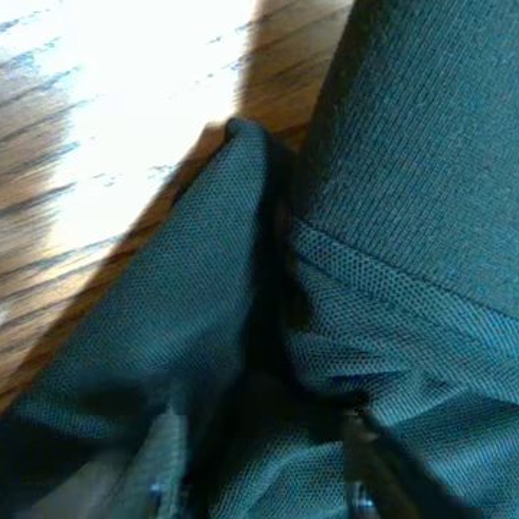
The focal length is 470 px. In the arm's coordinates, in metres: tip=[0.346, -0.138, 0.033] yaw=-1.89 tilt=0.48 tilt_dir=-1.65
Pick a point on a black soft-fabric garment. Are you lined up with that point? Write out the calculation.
Black soft-fabric garment: at (430, 267)
Where the gripper would land: (217, 370)
Gap right in the image ≈ 0.034 m
Gap up in the image ≈ 0.032 m
Image right, in the arm's axes = (cos(yaw), sin(yaw)) = (cos(-1.89), sin(-1.89)) = (-0.314, -0.949)
Image up, in the arm's axes = (-sin(yaw), cos(yaw)) = (0.949, -0.314)
Move = gap right × image right + gap up × image up = 0.034 × (-0.314, -0.949) + 0.032 × (0.949, -0.314) = (0.020, -0.042) m
Goal = tip + move = (0.346, -0.138) + (0.020, -0.042) = (0.366, -0.180) m
Length of the move = √(0.020² + (-0.042)²) = 0.047 m
Lined up (within 0.02 m)? 0.047 ≥ 0.02, so no
